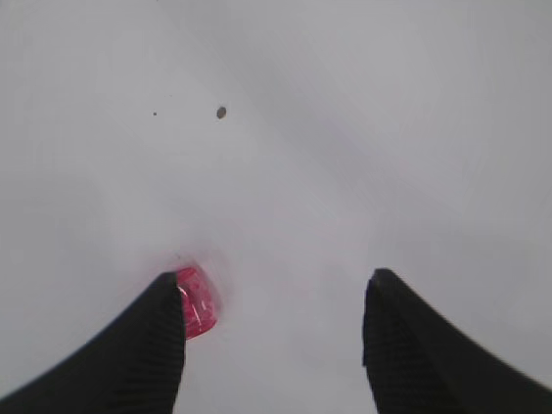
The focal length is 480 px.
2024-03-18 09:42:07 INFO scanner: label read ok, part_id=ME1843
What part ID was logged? Part ID ME1843
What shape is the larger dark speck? It is a small, roughly oval spot.
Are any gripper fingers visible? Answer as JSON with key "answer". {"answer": "yes"}
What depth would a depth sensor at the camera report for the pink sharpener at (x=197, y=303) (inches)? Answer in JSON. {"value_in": 10.9}
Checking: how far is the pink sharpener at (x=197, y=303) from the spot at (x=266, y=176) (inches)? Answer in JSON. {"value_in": 3.3}
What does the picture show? A small shiny pink object lies on a pale surface with two dark specks, with two dark gripper fingers at the bottom edge.
